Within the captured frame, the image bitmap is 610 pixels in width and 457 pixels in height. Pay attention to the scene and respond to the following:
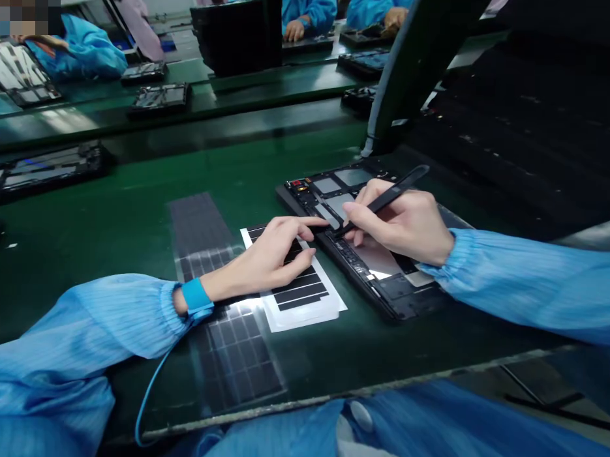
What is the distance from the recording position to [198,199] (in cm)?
29.5

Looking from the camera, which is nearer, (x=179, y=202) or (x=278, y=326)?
(x=278, y=326)

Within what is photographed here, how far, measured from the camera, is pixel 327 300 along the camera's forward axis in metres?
0.22

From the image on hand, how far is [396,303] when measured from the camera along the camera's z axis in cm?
20.2

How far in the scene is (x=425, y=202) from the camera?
0.18m

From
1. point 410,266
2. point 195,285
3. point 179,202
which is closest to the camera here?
point 195,285

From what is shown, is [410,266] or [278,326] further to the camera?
[410,266]

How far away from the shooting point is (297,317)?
0.20m

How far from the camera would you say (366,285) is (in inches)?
8.37

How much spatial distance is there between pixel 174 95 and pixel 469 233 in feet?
2.64

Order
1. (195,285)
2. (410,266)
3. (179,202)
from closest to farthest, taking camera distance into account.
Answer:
(195,285)
(410,266)
(179,202)

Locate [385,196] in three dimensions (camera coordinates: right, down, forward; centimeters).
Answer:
(6.3, -3.4, 18.4)

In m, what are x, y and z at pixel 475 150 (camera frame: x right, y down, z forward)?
(0.196, -0.123, 0.288)

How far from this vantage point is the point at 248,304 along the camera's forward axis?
211 millimetres

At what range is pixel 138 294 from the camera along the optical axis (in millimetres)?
151

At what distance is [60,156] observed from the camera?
32.9 cm

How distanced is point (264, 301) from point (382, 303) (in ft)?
0.36

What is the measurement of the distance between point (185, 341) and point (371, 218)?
235mm

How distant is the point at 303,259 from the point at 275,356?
120 mm

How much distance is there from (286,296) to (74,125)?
1149mm

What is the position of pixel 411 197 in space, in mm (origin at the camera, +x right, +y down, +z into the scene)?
(80, -32, 179)

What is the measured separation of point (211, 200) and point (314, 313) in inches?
9.61
